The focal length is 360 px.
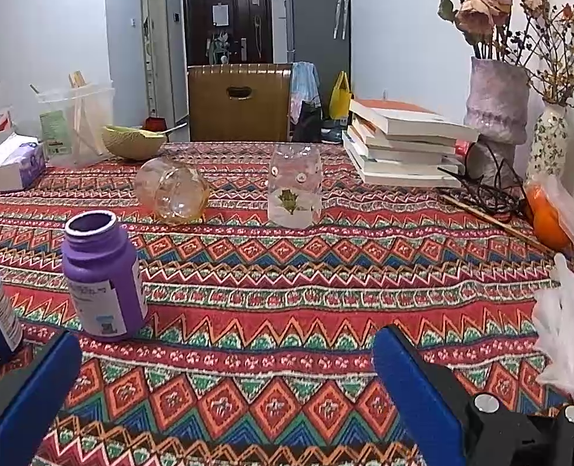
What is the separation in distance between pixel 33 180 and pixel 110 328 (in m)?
0.535

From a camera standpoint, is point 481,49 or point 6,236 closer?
point 6,236

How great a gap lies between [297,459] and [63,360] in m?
0.163

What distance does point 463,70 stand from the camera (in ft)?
3.326

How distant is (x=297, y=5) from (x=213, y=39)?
2.077m

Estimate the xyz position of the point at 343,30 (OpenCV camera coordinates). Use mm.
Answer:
(548, -1729, 2765)

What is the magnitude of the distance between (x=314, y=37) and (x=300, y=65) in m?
0.405

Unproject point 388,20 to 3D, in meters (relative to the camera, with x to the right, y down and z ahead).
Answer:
(0.611, -1.163, 1.725)

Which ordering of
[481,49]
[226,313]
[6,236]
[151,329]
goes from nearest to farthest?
[151,329], [226,313], [6,236], [481,49]

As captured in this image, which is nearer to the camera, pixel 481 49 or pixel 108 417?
pixel 108 417

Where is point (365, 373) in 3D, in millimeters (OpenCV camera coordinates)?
(62, 106, 257)

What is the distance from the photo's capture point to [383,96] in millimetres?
1955

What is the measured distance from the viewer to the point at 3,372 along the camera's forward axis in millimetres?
212

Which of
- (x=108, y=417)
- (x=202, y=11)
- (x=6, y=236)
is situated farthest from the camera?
(x=202, y=11)

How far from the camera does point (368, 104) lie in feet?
2.333

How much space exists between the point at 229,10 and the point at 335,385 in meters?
5.028

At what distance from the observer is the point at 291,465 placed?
189 mm

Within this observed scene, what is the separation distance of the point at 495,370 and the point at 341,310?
0.152 metres

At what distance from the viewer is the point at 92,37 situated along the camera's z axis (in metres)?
2.302

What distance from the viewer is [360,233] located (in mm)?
447

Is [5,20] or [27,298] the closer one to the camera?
[27,298]

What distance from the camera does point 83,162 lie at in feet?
2.215

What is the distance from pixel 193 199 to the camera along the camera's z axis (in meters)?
0.439
